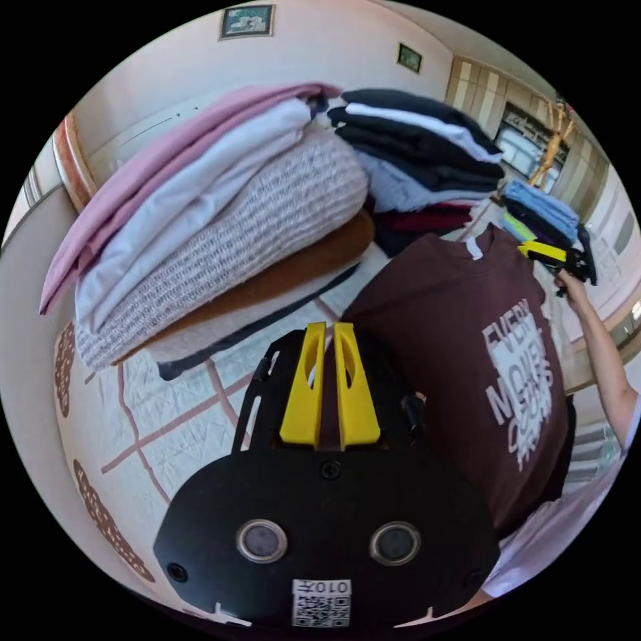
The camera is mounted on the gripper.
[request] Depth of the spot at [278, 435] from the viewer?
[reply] 0.064 m
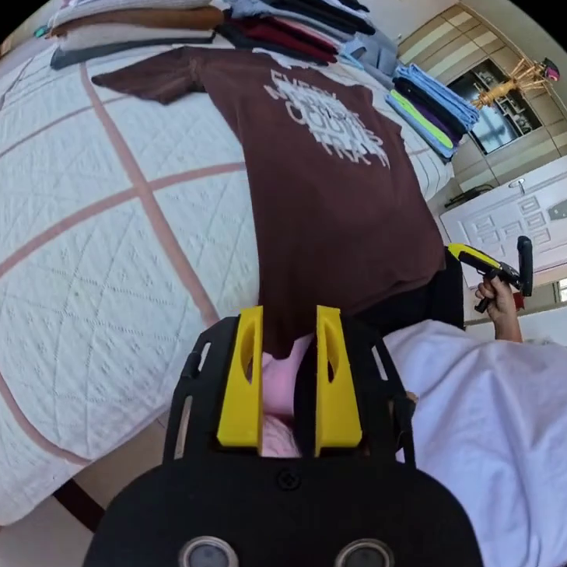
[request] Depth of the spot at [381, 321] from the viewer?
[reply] 0.361 m
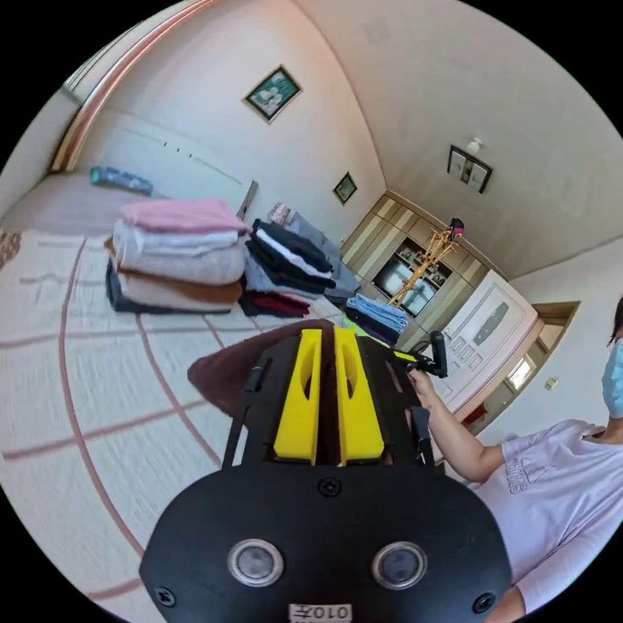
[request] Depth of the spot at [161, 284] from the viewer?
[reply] 0.411 m
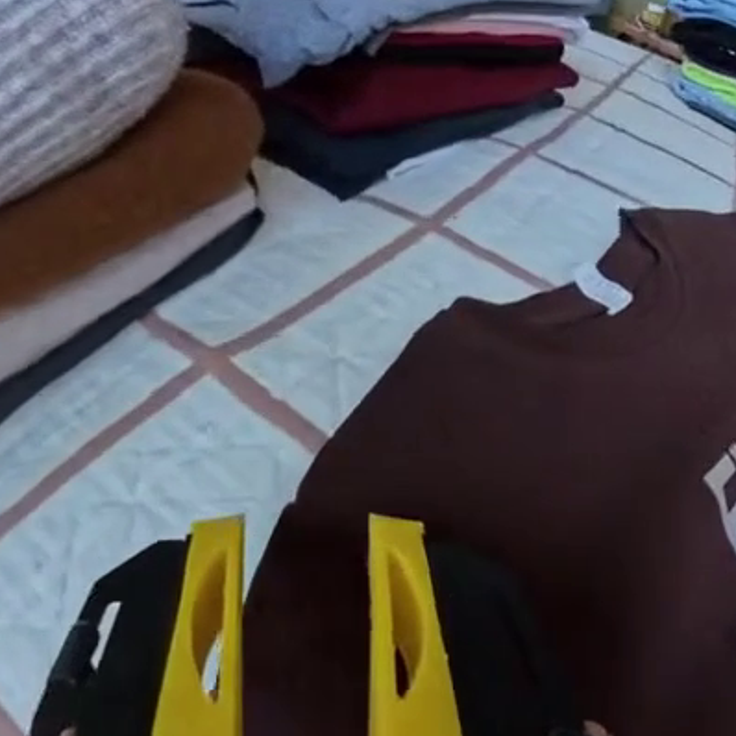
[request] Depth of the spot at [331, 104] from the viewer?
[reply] 0.412 m
